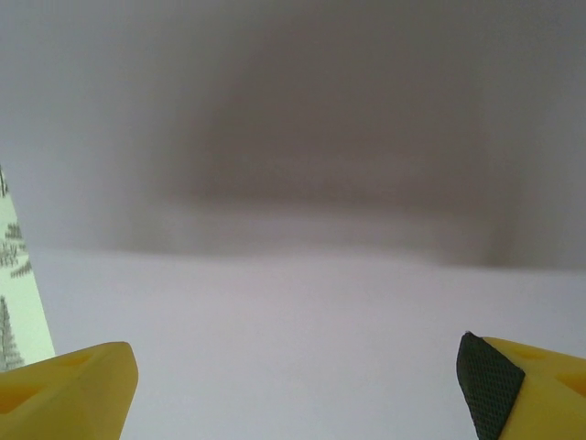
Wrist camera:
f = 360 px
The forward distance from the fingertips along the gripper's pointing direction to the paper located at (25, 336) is 4 centimeters.
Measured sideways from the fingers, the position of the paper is 10 centimeters left.
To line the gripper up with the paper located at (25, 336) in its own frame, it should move 10 centimeters left and 3 centimeters down.
